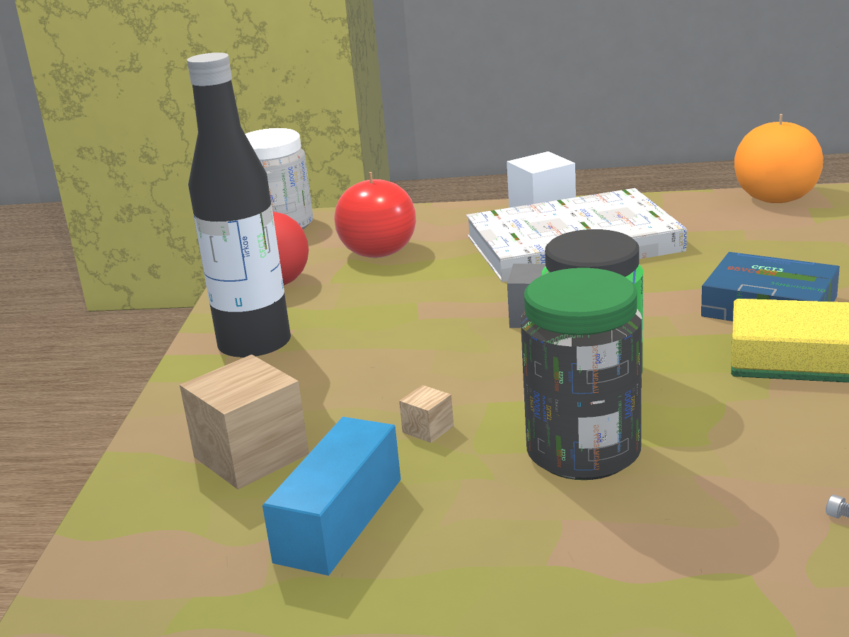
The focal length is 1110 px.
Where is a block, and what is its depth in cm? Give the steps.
Location: (540, 179)
Endpoints: (508, 182), (574, 172)
Size in pixels = √((574 - 508)² + (182 - 172)²) = 67 px
Physical size ≈ 6.7 cm
Depth = focal length · physical size / size in pixels = 1110 · 6.7 / 67 = 111.0 cm
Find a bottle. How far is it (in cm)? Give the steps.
Location: (234, 220)
Endpoints: (193, 210), (269, 198)
Size in pixels = √((269 - 193)² + (210 - 198)²) = 77 px
Physical size ≈ 5.8 cm
Depth = focal length · physical size / size in pixels = 1110 · 5.8 / 77 = 83.6 cm
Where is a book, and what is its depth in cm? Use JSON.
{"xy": [557, 217], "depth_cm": 104.4}
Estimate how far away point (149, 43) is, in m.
2.811
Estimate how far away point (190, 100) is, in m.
2.867
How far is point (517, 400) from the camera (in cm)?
78.9
